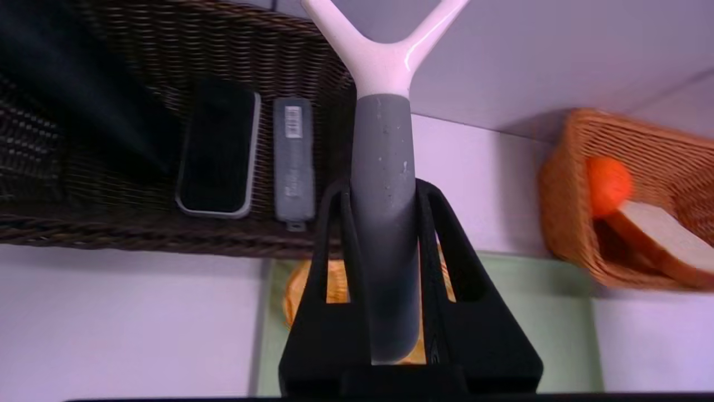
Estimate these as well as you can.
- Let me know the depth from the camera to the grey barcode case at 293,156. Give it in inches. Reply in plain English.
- The depth is 13.9 inches.
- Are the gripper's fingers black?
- Yes, they're black.
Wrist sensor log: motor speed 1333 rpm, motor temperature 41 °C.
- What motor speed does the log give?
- The log gives a motor speed of 1333 rpm.
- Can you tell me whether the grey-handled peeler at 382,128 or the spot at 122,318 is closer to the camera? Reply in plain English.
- The nearer one is the grey-handled peeler at 382,128.
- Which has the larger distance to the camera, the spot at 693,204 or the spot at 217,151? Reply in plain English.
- The farther one is the spot at 693,204.
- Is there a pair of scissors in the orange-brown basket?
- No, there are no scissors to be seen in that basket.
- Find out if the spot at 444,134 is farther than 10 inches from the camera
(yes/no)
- yes
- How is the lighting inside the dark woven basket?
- Dim and shadowy.
